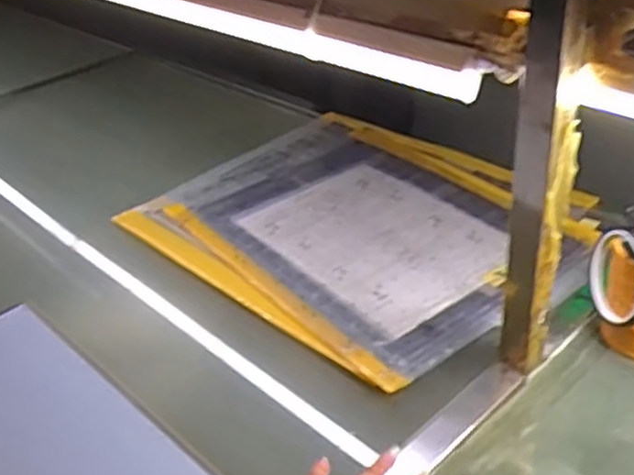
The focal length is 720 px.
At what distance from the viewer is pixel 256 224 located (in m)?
0.884

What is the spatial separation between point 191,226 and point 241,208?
0.218 ft

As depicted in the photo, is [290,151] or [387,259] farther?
[290,151]

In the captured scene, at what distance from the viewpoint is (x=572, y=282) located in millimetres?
758

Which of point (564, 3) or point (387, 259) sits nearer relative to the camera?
point (564, 3)

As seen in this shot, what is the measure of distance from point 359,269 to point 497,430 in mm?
250

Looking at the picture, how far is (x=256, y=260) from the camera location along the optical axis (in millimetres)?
825

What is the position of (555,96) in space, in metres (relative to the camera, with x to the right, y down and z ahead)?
(0.168, -0.099, 0.511)

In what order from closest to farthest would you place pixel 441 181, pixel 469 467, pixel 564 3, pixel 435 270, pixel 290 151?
pixel 564 3
pixel 469 467
pixel 435 270
pixel 441 181
pixel 290 151

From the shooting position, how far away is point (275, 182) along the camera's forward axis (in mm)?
981

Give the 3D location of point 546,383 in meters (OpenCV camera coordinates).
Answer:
(0.206, 0.131, 0.649)

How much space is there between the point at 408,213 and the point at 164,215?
0.316 meters

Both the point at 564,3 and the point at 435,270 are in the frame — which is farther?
the point at 435,270

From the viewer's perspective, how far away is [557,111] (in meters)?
0.520

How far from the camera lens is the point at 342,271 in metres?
0.797

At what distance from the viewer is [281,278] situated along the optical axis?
2.606 feet

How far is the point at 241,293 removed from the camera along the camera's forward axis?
2.599 ft

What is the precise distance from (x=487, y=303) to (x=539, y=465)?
18.9 cm

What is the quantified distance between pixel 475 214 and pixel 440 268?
0.114m

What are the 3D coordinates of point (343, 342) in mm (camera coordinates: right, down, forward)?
(25, 102, 702)

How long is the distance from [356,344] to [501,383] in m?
0.138

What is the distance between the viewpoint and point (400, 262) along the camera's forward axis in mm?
797

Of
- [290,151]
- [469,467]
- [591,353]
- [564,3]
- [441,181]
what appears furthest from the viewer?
[290,151]
